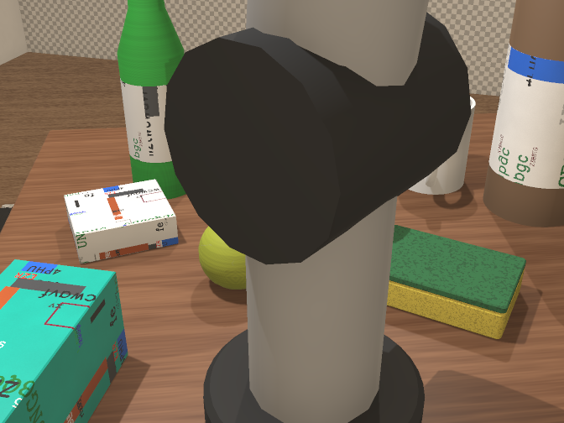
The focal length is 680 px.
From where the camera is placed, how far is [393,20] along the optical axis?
0.258 m

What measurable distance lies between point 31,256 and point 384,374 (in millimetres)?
329

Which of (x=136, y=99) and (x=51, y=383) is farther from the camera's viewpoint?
(x=136, y=99)

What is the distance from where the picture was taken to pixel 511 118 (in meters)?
0.588

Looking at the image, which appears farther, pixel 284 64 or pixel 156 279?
pixel 156 279

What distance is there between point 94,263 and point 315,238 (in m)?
0.341

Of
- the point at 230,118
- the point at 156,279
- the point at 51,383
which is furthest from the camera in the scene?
the point at 156,279

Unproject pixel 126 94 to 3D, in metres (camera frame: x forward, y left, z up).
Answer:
(0.617, 0.141, 0.106)

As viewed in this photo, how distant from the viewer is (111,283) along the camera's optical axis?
1.404 feet

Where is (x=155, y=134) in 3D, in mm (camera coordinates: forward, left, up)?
(626, 117, 71)

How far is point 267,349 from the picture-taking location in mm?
352

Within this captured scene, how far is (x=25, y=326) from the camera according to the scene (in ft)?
1.266

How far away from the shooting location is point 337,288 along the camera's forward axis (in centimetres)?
32.1

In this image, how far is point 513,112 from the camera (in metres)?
0.585

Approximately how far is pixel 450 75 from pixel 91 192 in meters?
0.396

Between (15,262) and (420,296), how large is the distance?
11.05 inches

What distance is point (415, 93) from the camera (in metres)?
0.285

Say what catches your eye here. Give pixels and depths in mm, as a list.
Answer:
- box (120, 221): 568 mm
- sponge (453, 281): 491 mm
